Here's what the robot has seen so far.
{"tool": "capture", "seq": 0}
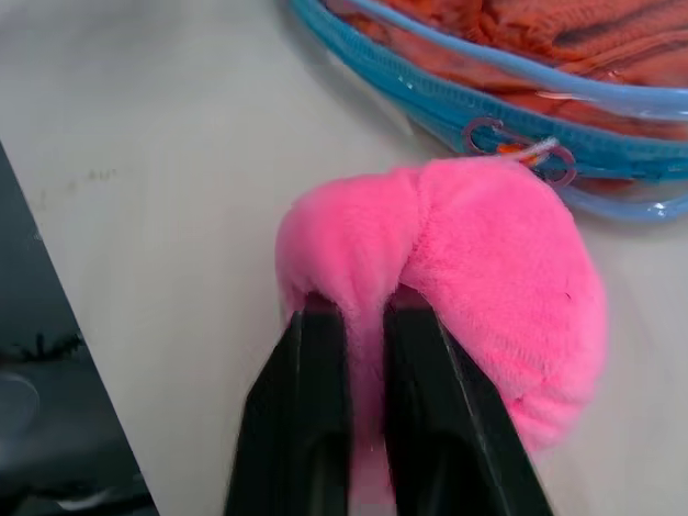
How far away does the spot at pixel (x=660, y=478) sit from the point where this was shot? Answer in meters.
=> Roughly 0.12 meters.
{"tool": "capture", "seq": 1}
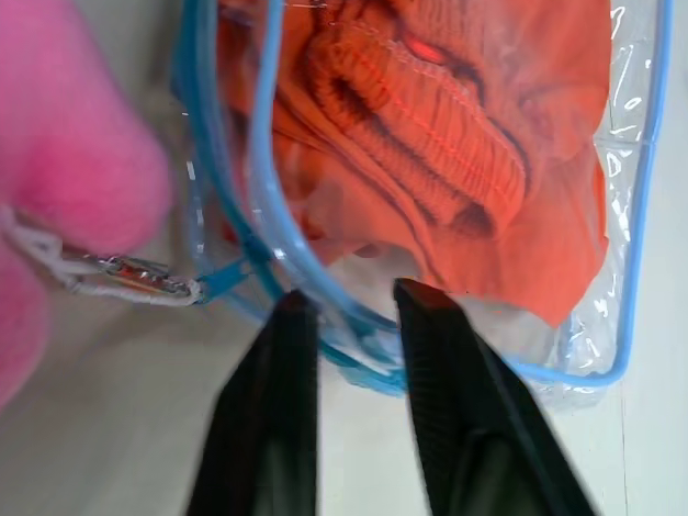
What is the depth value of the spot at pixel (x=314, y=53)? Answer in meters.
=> Roughly 0.12 meters.
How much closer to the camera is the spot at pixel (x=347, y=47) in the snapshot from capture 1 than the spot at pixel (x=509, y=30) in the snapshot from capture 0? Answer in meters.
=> 0.04 meters.
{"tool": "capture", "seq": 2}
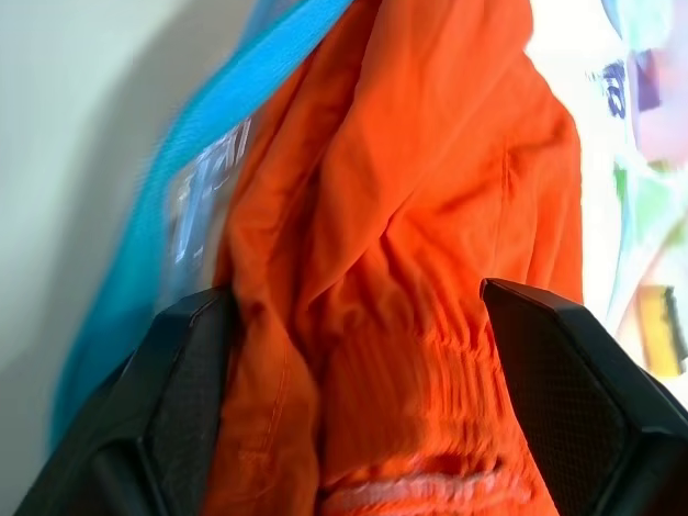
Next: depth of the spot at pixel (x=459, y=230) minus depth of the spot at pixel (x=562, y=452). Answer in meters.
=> Roughly 0.05 meters.
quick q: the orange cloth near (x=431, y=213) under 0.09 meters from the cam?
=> No.
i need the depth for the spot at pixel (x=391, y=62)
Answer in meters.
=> Roughly 0.10 meters.
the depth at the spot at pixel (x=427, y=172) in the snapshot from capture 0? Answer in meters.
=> Roughly 0.11 meters.
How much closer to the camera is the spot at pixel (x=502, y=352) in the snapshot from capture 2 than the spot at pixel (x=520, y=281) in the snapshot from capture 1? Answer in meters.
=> 0.07 meters.
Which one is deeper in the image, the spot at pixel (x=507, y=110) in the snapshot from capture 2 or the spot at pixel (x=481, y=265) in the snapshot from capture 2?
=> The spot at pixel (x=507, y=110) in the snapshot from capture 2.
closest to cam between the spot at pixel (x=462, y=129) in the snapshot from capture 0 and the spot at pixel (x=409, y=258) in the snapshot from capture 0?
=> The spot at pixel (x=409, y=258) in the snapshot from capture 0.
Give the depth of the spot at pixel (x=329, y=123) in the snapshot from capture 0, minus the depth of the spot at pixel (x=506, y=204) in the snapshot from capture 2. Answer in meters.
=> 0.06 meters.
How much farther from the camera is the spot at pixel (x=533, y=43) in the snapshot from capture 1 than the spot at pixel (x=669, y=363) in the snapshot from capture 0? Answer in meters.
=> 0.03 meters.
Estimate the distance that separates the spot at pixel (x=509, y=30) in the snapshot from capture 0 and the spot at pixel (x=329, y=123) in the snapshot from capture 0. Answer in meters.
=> Roughly 0.09 meters.
